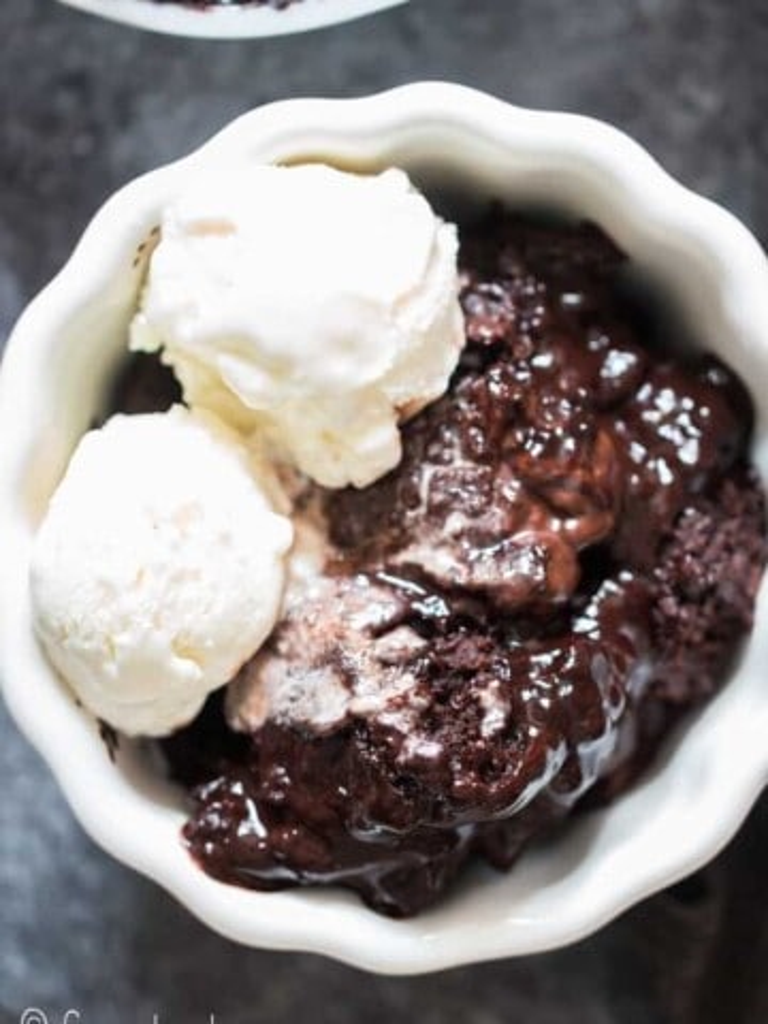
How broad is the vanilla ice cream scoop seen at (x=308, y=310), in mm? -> ~48 millimeters
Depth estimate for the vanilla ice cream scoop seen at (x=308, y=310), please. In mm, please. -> ~443 millimeters
